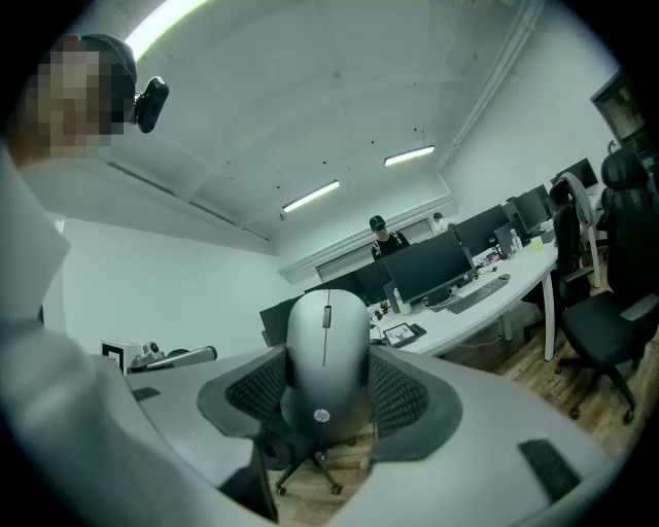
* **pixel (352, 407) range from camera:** 0.09 m
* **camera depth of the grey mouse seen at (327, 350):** 0.10 m
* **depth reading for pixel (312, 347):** 0.10 m
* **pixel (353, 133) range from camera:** 2.33 m
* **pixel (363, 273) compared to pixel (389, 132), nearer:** pixel (363, 273)
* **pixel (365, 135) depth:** 2.43 m
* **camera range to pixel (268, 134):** 1.85 m
